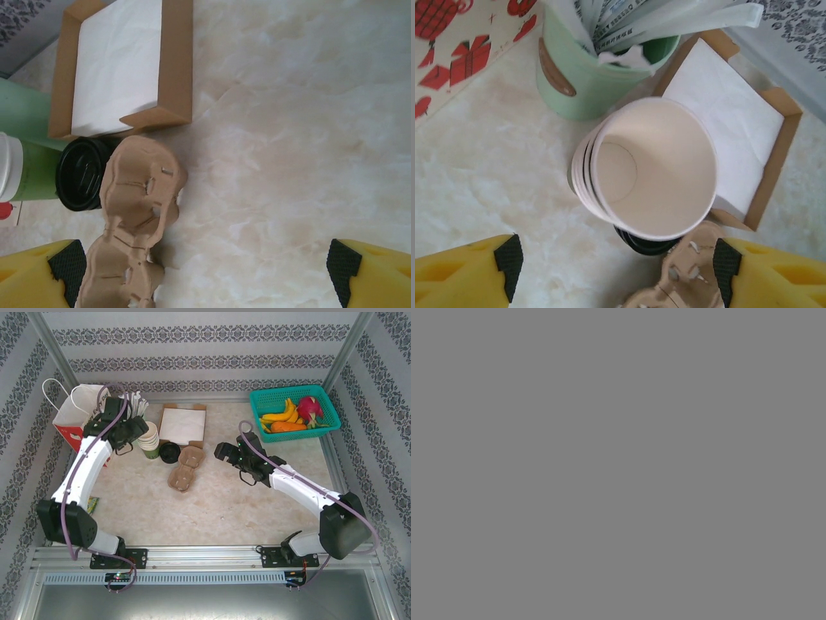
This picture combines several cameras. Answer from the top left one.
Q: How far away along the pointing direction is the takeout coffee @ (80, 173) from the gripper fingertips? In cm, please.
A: 21.3
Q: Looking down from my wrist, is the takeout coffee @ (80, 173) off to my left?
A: yes
